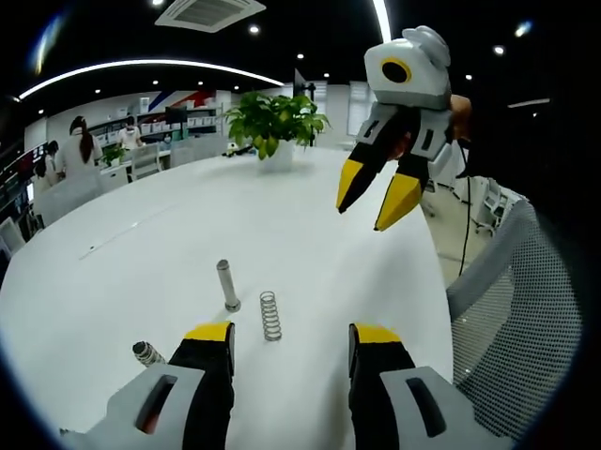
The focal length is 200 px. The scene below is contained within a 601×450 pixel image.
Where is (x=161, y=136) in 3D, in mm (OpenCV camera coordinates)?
(-3670, -2636, 3998)

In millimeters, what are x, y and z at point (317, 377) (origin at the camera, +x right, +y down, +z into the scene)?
(17, 115, 127)

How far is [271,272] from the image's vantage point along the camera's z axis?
24.1 cm

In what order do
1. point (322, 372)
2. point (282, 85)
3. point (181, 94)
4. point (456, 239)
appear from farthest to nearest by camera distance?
1. point (282, 85)
2. point (181, 94)
3. point (456, 239)
4. point (322, 372)

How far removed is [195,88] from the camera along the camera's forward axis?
4.402 m

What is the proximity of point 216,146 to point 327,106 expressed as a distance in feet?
14.891

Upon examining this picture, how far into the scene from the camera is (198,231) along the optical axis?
324mm

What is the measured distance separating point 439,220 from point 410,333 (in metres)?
2.958

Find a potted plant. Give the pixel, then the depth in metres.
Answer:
(272,122), 0.603 metres

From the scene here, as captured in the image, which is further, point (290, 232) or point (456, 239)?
point (456, 239)

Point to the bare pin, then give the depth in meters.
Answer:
[227,286], 0.170 meters

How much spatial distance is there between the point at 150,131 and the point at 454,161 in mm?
7817

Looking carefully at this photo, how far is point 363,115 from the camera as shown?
454.1cm

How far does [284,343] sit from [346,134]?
572.9 centimetres

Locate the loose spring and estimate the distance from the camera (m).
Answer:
[269,316], 0.180 m

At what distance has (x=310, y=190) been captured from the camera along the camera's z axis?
21.16 inches

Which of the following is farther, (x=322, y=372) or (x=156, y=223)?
(x=156, y=223)

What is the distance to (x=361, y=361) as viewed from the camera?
0.218ft

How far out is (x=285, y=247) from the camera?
0.949 ft

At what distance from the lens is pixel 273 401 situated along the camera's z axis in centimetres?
10.7
